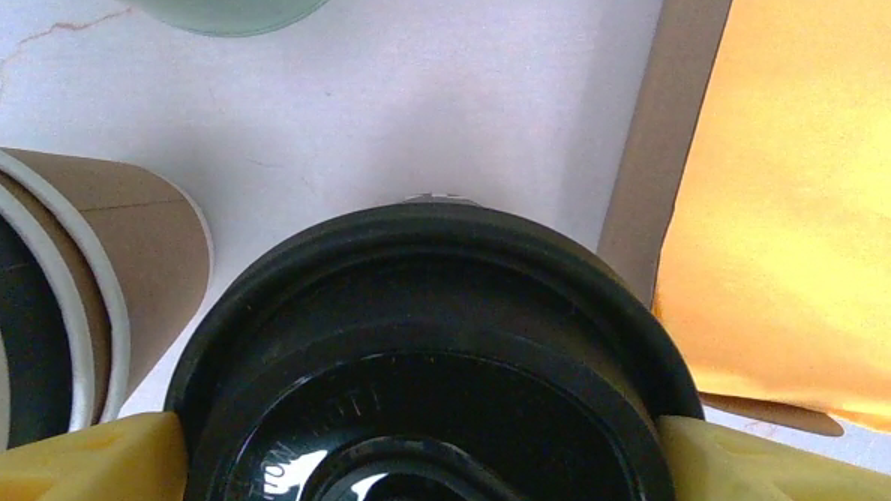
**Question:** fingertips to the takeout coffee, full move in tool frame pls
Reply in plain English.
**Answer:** From the current fingertip position, the takeout coffee is reached by moving 0.001 meters right, 0.018 meters up and 0.004 meters back.

